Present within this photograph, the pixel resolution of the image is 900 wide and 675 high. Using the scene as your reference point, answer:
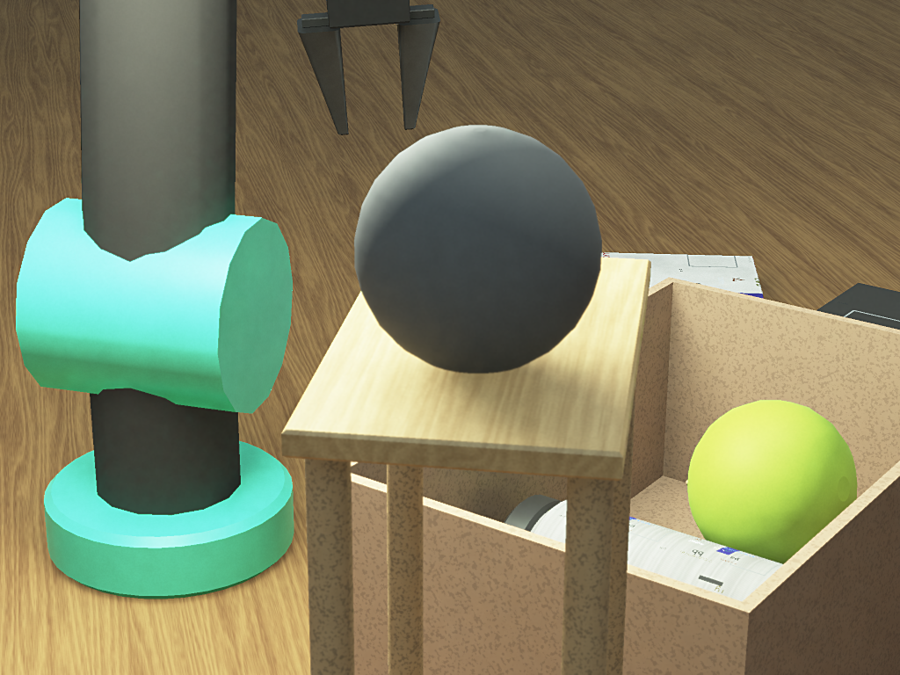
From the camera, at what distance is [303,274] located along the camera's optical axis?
4.473 ft

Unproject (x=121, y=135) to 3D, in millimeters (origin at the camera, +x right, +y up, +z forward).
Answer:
(-155, 95, 869)

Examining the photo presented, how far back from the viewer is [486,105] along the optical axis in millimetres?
1819

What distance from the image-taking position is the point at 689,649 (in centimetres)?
69.8

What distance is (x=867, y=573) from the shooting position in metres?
0.78

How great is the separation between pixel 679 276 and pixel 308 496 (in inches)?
32.42

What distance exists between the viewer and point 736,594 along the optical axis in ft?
2.62

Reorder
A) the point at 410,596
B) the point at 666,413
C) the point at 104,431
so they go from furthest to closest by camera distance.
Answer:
the point at 666,413 > the point at 104,431 > the point at 410,596

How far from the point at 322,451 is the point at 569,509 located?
0.07m

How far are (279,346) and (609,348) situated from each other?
1.470ft

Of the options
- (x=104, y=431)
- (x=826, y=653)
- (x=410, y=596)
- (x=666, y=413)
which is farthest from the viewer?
(x=666, y=413)

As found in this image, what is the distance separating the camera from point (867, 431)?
961 millimetres

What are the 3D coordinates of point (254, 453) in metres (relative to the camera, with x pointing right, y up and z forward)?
(-0.106, -0.063, 0.996)

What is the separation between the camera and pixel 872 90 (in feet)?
6.19

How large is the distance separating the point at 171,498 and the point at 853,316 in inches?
16.86

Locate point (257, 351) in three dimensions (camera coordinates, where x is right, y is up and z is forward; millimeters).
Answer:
(-96, -7, 919)

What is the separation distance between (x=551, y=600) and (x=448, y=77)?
1.25 meters

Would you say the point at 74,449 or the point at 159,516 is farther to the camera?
the point at 74,449

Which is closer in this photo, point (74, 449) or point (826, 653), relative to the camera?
point (826, 653)

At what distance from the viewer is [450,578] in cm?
75.9

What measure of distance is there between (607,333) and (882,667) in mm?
358

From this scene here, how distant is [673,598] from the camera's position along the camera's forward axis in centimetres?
69.5

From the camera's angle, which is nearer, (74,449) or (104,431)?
(104,431)
